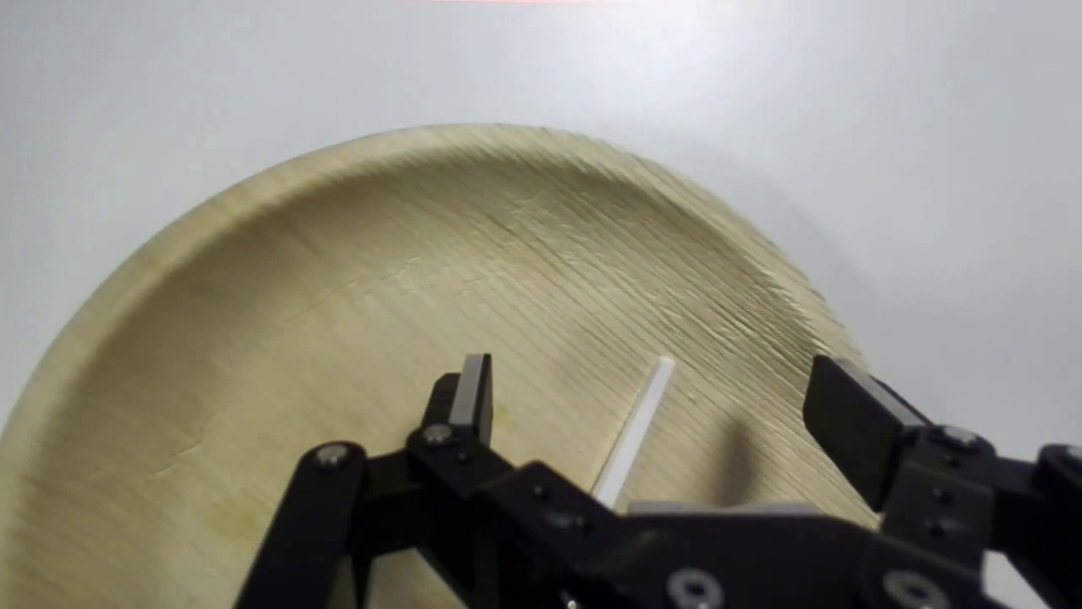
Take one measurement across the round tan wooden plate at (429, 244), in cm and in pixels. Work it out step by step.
True size ≈ 20.8 cm
Opposite edges: (16, 409), (820, 300)
Size in pixels = √((820 − 16)² + (409 − 300)²) = 811 px
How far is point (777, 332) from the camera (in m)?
0.18
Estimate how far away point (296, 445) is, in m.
0.18
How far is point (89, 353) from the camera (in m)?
0.15
